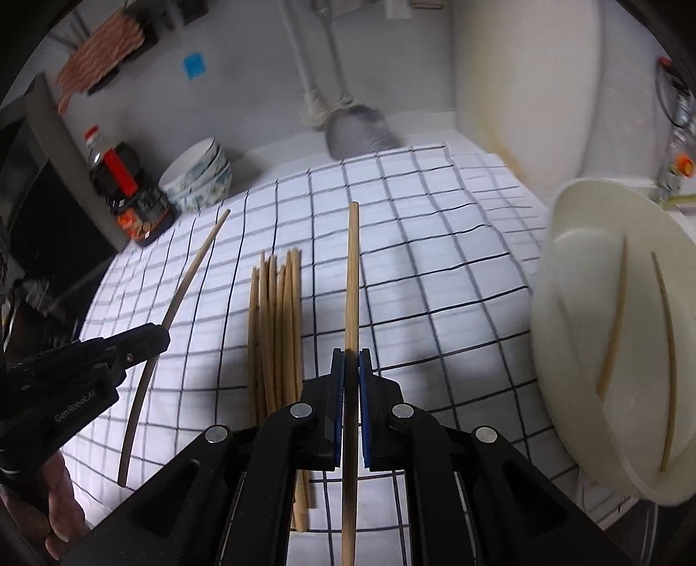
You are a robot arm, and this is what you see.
What's the depth of the smooth cream plastic holder at (566, 340) in this frame? Use centimeters. Answer: ~10.1 centimeters
Who's farther from the camera here, the point at (250, 421) or the point at (416, 425)? Answer: the point at (250, 421)
For my depth test, please say which of the point at (539, 363) and the point at (298, 90) is the farther object. Answer: the point at (298, 90)
Quick one: depth of the point at (388, 494)? Use centimeters. Answer: ~13.7 centimeters
Estimate depth: the point at (162, 347). Use centimeters. Answer: ~14.2 centimeters
Can you tell if the point at (312, 513) is more than 30 centimeters away from the camera? Return a boolean. Answer: false
Find the distance between the point at (388, 494) and the smooth cream plastic holder at (566, 340). Use centimeters. Answer: ~14.0 centimeters
